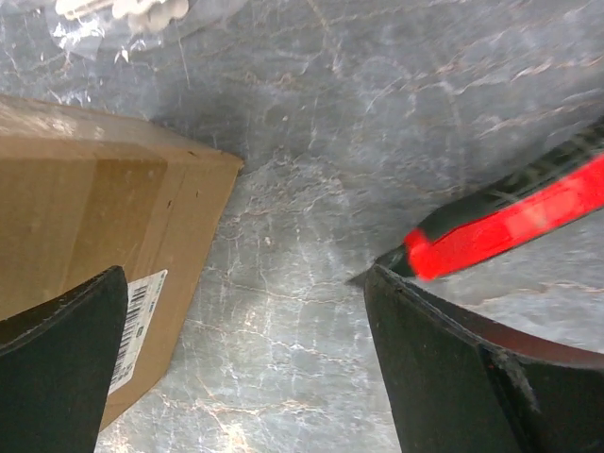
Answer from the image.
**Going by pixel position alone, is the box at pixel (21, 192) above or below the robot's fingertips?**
above

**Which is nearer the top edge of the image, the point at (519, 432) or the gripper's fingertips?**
the gripper's fingertips

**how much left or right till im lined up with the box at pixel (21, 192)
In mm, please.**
64 mm to the left

